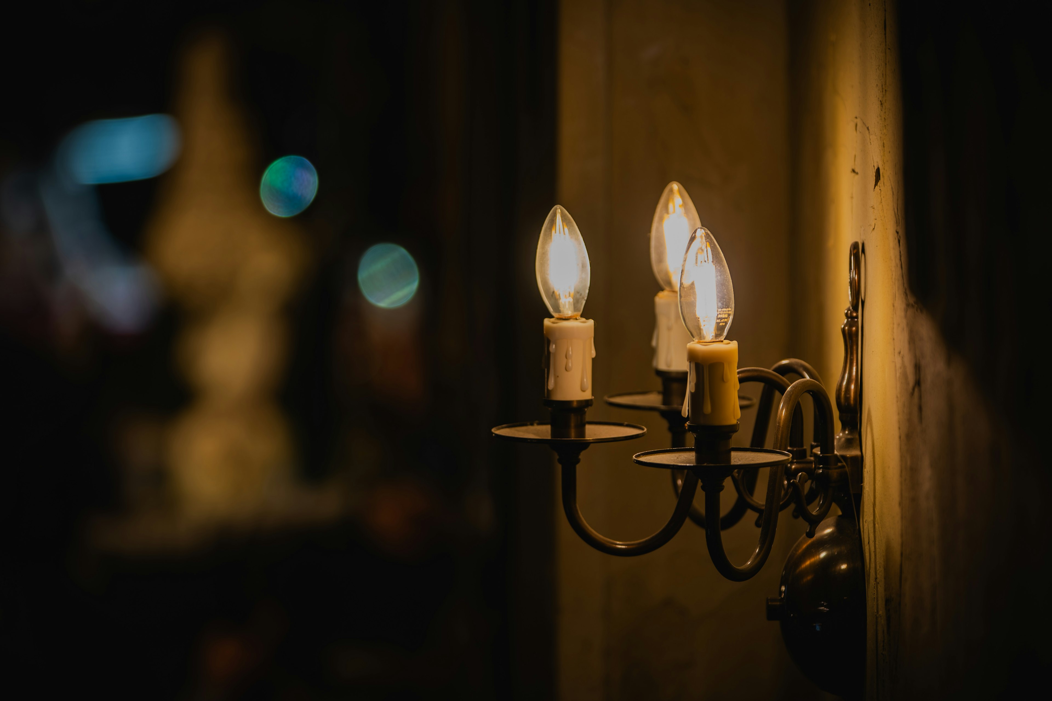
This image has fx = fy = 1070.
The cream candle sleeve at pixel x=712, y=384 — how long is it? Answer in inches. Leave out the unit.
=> 2.0
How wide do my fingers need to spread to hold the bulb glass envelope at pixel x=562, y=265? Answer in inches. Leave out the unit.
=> 1.4
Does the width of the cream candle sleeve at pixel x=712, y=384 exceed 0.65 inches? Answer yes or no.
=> yes
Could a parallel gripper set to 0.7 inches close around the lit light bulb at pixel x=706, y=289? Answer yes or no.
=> no
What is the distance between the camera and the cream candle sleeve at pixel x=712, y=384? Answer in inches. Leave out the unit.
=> 26.1
